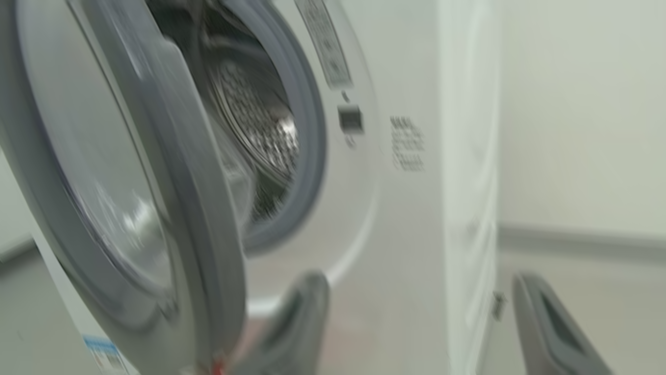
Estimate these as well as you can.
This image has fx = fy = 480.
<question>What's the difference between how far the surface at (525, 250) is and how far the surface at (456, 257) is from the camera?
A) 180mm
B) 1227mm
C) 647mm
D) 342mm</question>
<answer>C</answer>
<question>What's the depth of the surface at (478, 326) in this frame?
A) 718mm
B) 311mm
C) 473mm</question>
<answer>A</answer>
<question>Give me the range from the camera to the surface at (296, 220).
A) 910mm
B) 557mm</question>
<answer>B</answer>
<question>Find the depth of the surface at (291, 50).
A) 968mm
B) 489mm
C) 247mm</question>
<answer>B</answer>
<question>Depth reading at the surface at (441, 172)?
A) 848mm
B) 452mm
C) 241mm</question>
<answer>B</answer>
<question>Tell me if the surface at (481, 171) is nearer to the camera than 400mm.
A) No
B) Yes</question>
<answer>A</answer>
